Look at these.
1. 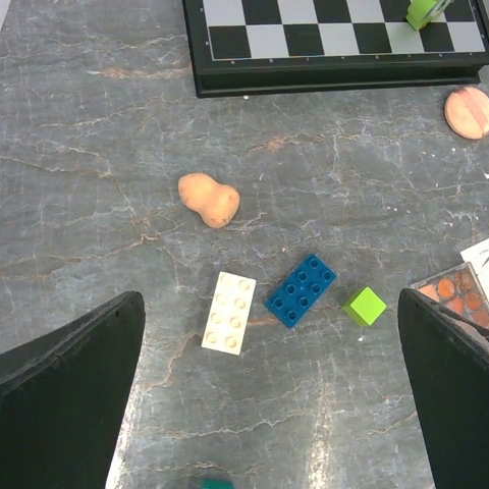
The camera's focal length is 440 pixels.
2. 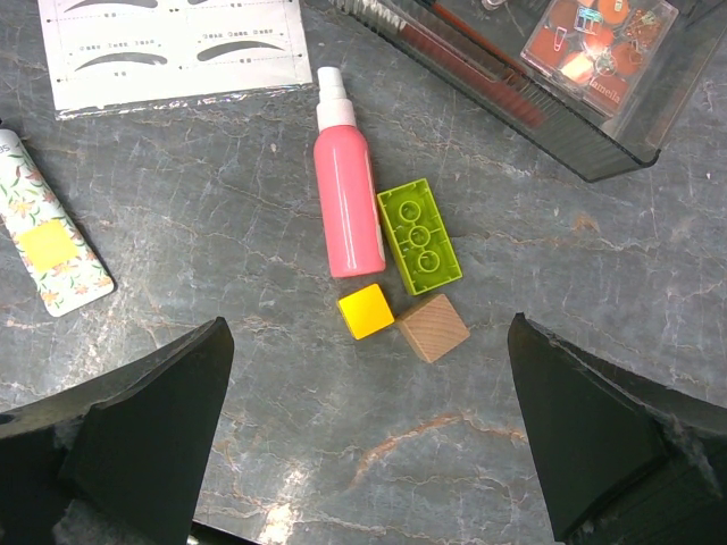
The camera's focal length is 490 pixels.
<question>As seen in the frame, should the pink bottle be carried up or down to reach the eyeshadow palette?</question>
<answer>Up</answer>
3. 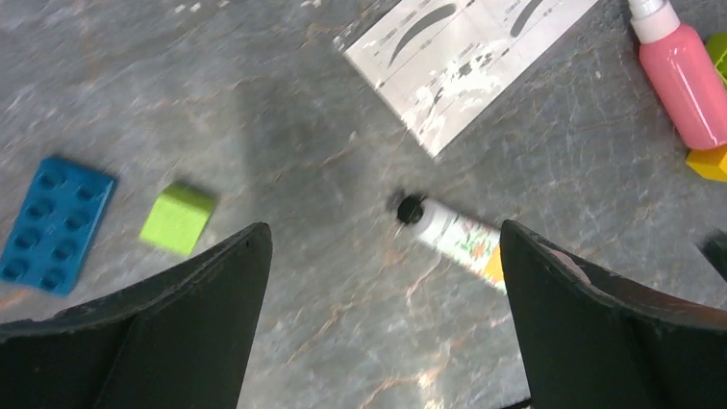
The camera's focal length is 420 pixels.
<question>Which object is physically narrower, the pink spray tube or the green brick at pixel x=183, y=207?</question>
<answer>The green brick</answer>
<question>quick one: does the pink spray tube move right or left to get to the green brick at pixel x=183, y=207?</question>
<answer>Left</answer>
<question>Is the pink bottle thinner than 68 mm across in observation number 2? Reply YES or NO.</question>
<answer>YES</answer>
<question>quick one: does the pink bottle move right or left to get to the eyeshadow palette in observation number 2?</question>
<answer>Right</answer>
